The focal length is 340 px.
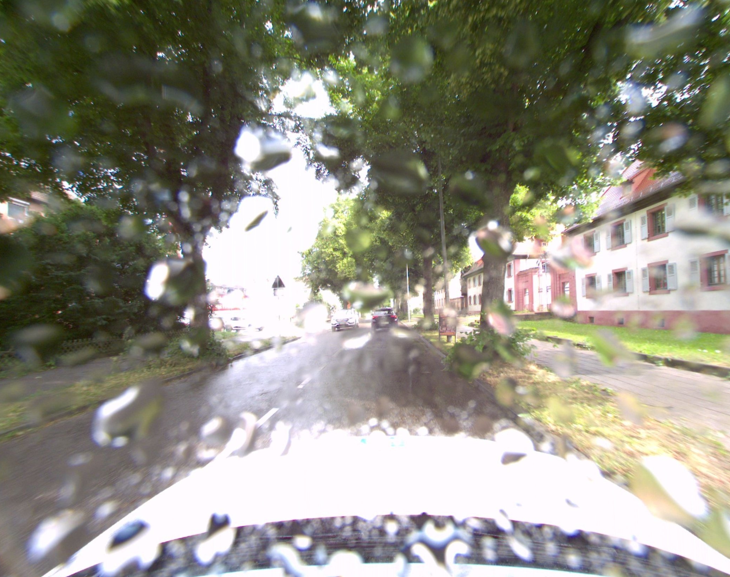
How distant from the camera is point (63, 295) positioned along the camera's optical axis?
13.2m

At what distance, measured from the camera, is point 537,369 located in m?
6.64

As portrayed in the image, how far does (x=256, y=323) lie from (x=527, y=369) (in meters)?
28.1

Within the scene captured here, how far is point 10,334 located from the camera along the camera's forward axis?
38.6 feet

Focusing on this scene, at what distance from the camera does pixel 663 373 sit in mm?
5994

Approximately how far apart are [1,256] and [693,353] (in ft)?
63.3

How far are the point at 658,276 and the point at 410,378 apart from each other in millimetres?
18899

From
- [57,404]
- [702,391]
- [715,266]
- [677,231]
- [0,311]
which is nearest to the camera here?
[702,391]

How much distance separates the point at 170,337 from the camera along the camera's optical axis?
18374 millimetres

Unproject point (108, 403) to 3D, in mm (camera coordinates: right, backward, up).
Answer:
(-4748, -6555, -2121)

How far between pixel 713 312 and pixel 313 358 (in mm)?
17935

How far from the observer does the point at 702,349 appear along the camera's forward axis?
8.01 meters

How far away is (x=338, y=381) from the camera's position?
23.8ft

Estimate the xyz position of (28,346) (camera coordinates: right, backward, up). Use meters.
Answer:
(-11.08, -11.91, -1.94)

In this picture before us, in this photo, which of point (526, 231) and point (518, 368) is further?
point (526, 231)

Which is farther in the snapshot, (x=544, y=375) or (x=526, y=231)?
(x=526, y=231)

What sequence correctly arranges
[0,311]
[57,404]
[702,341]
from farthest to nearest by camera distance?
[0,311]
[702,341]
[57,404]

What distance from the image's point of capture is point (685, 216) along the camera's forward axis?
1623cm

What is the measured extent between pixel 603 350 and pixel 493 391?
18.5ft

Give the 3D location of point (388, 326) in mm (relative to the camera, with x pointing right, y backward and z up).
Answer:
(1547, -21495, -2373)

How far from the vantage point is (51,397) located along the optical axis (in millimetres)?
6594

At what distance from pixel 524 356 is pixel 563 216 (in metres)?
5.20

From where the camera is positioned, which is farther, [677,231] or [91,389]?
[677,231]
